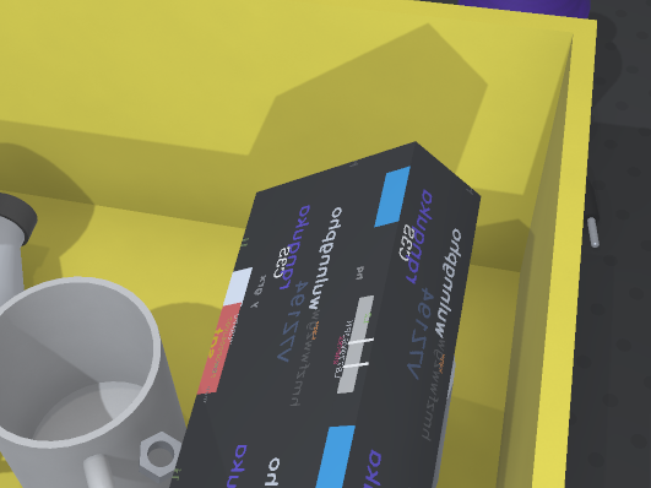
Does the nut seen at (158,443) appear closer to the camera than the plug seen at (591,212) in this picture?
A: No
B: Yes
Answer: B
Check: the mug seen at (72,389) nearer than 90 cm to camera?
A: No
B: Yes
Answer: B
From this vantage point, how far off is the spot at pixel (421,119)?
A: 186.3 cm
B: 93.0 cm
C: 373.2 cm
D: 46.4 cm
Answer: D
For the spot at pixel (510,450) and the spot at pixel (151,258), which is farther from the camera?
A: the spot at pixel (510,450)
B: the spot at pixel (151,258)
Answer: B
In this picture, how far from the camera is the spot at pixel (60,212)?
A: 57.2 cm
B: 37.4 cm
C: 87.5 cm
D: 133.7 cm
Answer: A
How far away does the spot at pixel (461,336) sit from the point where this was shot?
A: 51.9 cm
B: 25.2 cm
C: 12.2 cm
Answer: A
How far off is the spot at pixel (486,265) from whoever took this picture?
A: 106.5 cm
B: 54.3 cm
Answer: B
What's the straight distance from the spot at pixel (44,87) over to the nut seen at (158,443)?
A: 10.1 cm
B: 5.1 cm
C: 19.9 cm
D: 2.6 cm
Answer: C
